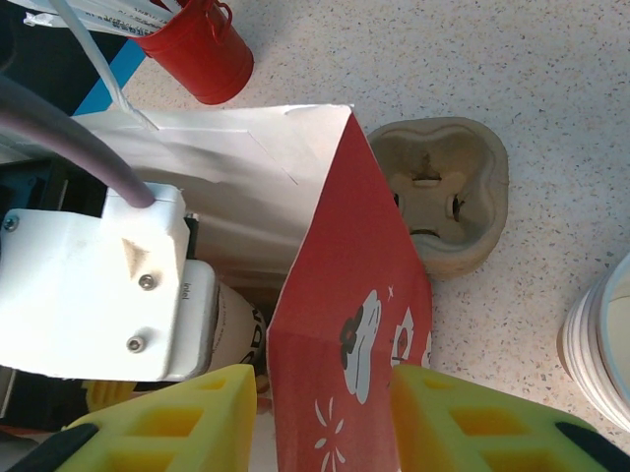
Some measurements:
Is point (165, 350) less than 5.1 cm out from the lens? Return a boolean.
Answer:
false
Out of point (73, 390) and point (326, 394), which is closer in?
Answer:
point (326, 394)
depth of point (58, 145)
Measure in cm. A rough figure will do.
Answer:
7 cm
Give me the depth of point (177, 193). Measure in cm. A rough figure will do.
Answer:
12 cm
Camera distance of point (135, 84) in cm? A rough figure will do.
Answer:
54 cm
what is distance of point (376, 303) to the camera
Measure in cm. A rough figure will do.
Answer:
14 cm
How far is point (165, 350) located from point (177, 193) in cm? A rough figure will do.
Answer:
5 cm
